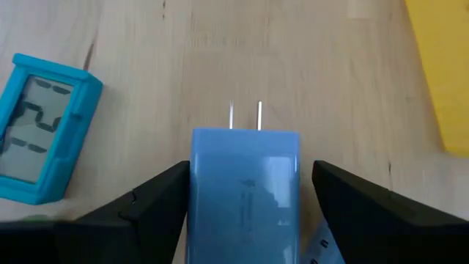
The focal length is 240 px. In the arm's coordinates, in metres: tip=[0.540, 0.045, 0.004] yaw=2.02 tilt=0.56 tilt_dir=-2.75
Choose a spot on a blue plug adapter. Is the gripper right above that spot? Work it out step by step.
Blue plug adapter: pixel (245, 191)
Where the gripper would land: (256, 172)
Error right in the image ≈ -0.006 m
Error up in the image ≈ -0.008 m
Image right, in the arm's axes = (cos(yaw), sin(yaw)) = (cos(2.02), sin(2.02)) = (-0.434, 0.901)
Image up, in the arm's axes = (-sin(yaw), cos(yaw)) = (-0.901, -0.434)
Move = error right · image right + error up · image up = -0.006 · (-0.434, 0.901) + (-0.008) · (-0.901, -0.434) = (0.010, -0.002) m
Target = tip + move = (0.540, 0.045) + (0.010, -0.002) = (0.550, 0.043) m
Length of the move = √(0.010² + (-0.002)²) = 0.010 m
Lined up (within 0.02 m)? 0.010 < 0.02, so yes
